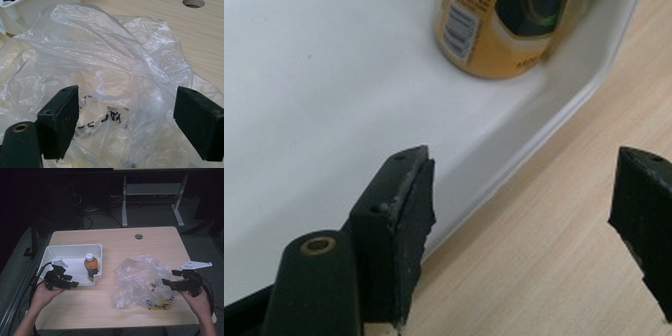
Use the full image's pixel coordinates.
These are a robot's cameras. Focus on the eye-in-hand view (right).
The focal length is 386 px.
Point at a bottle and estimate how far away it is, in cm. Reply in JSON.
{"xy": [510, 7], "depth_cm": 15.2}
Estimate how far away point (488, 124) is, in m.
0.189
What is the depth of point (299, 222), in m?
0.163
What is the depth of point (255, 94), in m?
0.175
